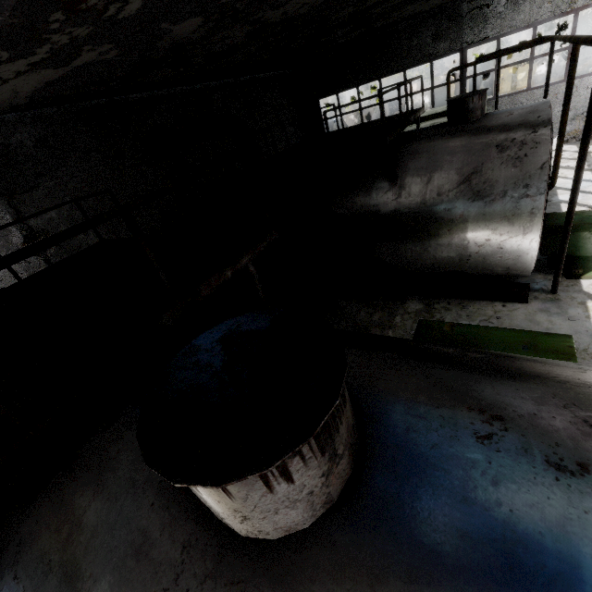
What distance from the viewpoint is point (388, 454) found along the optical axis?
1144mm

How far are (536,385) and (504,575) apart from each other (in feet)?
2.74

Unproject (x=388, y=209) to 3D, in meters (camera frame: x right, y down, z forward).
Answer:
(2.07, -1.93, 6.61)

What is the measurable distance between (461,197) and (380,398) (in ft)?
18.9

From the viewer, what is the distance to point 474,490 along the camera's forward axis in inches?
38.3

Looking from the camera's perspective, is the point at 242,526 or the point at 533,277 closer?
the point at 242,526

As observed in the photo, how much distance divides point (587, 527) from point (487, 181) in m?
6.12

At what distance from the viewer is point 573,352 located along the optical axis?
2643mm

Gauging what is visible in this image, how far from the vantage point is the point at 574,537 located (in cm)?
82

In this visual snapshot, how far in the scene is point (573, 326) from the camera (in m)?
5.74

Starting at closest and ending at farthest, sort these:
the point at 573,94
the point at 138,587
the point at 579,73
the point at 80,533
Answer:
1. the point at 138,587
2. the point at 80,533
3. the point at 573,94
4. the point at 579,73

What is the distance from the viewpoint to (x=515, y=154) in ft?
17.4

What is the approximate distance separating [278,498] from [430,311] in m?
7.15

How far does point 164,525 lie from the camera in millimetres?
1216

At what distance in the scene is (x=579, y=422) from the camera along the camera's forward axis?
1118 mm

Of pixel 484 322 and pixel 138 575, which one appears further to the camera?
pixel 484 322

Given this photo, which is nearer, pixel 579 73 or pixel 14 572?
pixel 14 572

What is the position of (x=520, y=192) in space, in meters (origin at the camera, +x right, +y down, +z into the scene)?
(4.01, -1.84, 5.29)

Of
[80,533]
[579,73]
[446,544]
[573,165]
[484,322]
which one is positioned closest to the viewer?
[446,544]

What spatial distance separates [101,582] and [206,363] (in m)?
0.97

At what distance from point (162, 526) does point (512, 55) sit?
42505mm

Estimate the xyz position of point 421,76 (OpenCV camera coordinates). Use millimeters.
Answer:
(3222, -5648, 7609)

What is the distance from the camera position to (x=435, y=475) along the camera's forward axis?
40.9 inches
